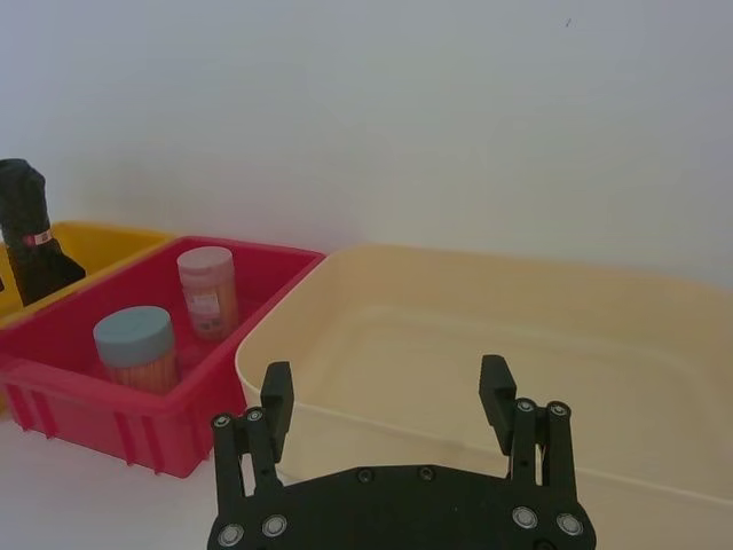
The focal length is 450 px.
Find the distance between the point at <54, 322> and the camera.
approx. 35.6 centimeters

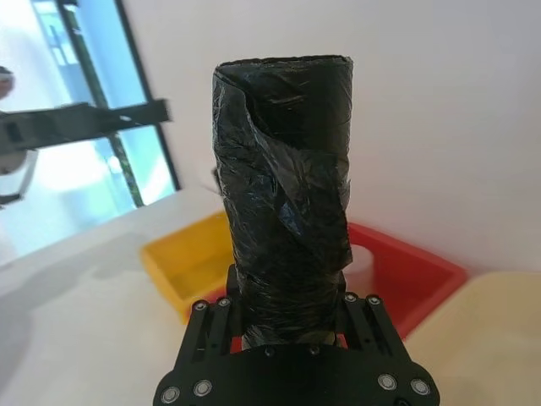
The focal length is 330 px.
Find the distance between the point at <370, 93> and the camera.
approx. 36.8 centimeters

